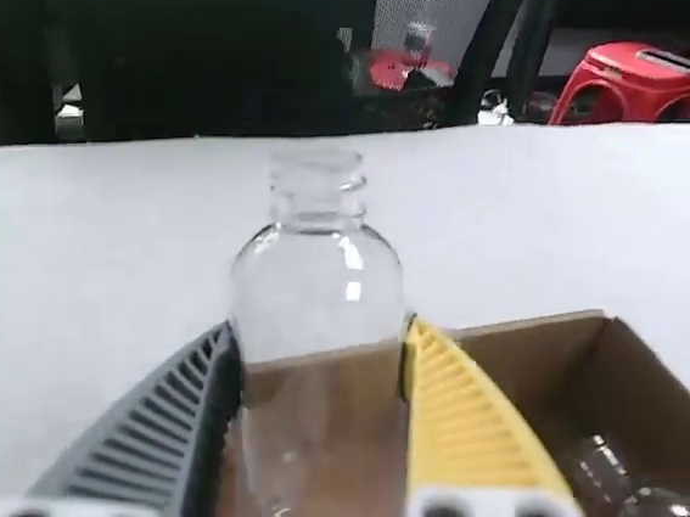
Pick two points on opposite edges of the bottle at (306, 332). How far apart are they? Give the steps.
Physical span ≈ 3.5 cm
Opposite edges: (237, 336), (401, 328)
Span in pixels = sqrt((401 - 237)^2 + (336 - 328)^2) = 164 px
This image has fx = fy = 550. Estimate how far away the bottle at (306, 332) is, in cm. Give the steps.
Depth = focal length * physical span / span in pixels = 550 * 3.5 / 164 = 11.7 cm
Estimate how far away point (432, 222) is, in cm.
32.5
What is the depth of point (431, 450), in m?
0.088
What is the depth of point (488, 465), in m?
0.083
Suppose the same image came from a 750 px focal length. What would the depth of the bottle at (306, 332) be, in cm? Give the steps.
Depth = focal length * physical span / span in pixels = 750 * 3.5 / 164 = 16.0 cm
